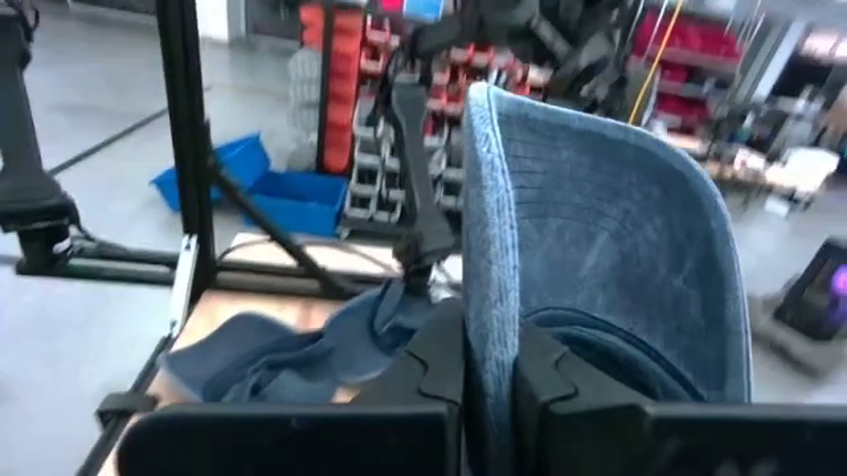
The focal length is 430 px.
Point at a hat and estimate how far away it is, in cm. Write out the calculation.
Position in the image: (257, 362)
Opposite edges: (162, 356), (328, 359)
Apparent span = √((328 − 162)² + (359 − 356)²) = 166 px
Real span ≈ 21.8 cm
Depth = focal length × real span / apparent span = 430 × 21.8 / 166 = 56.5 cm
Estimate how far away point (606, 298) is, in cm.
15.4
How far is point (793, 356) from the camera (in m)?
2.307
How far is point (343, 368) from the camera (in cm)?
62.5
